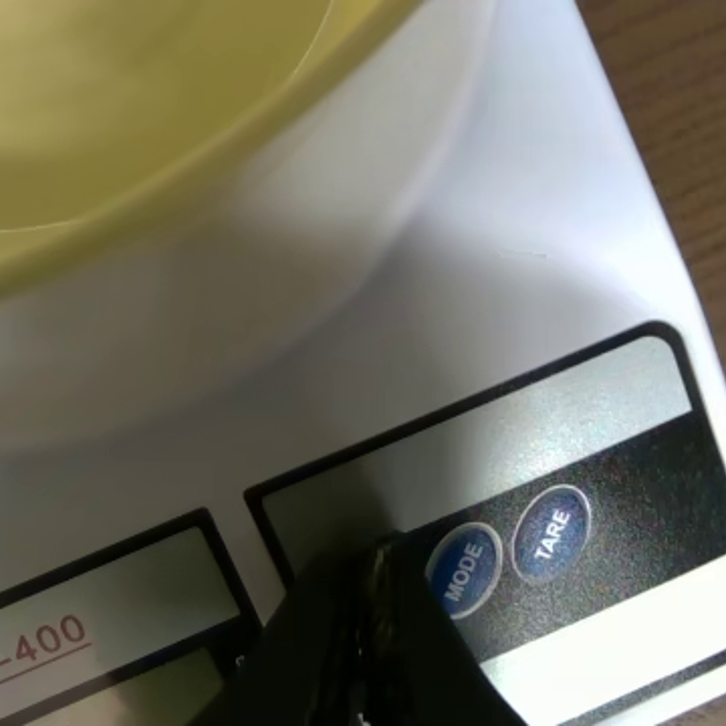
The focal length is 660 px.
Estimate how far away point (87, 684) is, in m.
0.094
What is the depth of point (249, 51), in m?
0.088
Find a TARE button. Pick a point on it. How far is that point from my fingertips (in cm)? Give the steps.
Where the fingertips would meet: pixel (358, 595), depth ≈ 9.5 cm
TARE button: pixel (553, 527), depth ≈ 9.8 cm
Forward = object depth − fingertip depth = 9.8 − 9.5 = 0.3 cm
Right of the fingertips ≈ 2.9 cm
Down from the fingertips ≈ -0.9 cm
Total distance = √(forward² + right² + down²) = √(0.3² + 2.9² + (-0.9)²) = 3.1 cm
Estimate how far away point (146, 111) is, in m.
0.088
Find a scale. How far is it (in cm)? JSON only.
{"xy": [491, 416], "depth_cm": 9.5}
